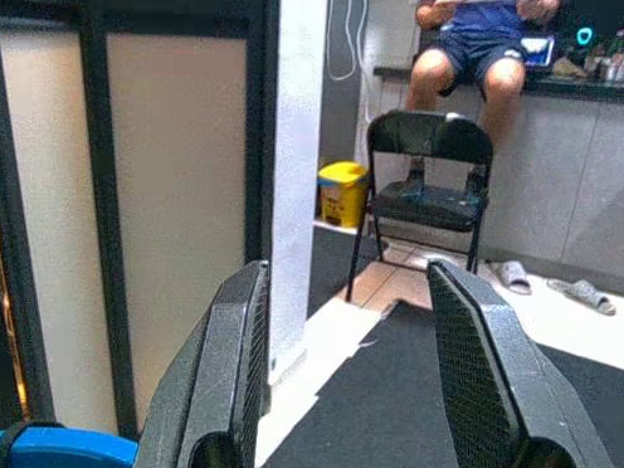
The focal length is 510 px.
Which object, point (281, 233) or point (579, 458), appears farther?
point (281, 233)

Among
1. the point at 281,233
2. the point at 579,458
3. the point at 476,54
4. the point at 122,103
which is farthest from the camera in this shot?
the point at 476,54

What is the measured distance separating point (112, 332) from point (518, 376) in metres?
0.99

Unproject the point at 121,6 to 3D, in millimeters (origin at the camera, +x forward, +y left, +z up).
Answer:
(778, 301, 359)

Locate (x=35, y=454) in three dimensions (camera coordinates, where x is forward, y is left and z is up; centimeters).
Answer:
(28.5, 15.4, -12.3)

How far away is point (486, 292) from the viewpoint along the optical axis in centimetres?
9.1

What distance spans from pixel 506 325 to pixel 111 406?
1077mm

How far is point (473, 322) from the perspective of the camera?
0.08 meters

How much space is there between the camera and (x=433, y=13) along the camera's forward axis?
1.75m

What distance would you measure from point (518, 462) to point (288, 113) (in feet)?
3.31

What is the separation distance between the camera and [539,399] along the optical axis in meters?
0.07

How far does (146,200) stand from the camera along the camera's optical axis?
2.983 feet

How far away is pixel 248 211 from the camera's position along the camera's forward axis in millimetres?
1040

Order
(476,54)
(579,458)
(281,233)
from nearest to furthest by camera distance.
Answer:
(579,458), (281,233), (476,54)

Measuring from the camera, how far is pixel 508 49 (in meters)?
1.63

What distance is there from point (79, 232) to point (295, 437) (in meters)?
0.66

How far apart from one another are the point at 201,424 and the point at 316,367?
1346 millimetres

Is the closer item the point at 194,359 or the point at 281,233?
the point at 194,359

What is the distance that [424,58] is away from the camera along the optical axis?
1.62 meters

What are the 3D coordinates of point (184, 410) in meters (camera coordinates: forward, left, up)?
(0.071, 0.018, -0.024)

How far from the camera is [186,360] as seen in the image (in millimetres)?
78

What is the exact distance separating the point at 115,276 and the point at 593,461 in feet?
3.08

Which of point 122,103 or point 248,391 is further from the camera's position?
point 122,103
